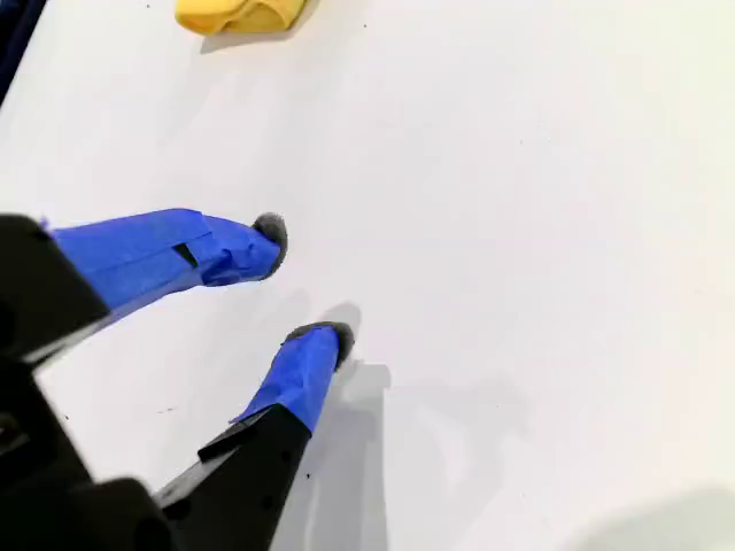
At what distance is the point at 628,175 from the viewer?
0.442 feet

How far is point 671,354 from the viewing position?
0.382ft

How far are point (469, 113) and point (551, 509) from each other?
0.12 meters

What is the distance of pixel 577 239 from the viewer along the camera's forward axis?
0.452 ft

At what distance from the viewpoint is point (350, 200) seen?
0.647ft

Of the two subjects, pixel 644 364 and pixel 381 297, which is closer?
pixel 644 364

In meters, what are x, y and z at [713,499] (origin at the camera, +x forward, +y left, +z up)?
(0.104, -0.069, -0.045)

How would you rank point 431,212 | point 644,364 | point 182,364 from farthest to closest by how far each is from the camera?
point 182,364 → point 431,212 → point 644,364

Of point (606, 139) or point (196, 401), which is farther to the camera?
point (196, 401)

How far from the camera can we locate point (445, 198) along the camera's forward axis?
170mm

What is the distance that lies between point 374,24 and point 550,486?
18.7 cm

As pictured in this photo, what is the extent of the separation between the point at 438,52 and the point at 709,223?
11.3cm

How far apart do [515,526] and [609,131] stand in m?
0.10

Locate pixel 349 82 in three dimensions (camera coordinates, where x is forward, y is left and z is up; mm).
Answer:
(218, 9, 81)

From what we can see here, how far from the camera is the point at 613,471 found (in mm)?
117

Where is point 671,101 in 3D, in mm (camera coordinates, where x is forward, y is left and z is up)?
(133, -77, 44)

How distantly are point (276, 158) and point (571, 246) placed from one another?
142mm

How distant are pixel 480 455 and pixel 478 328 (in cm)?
3.4

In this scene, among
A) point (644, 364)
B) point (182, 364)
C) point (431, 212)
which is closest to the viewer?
point (644, 364)

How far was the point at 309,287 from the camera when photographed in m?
0.20

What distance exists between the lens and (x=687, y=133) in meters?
0.13

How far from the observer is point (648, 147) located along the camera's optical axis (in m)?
0.13
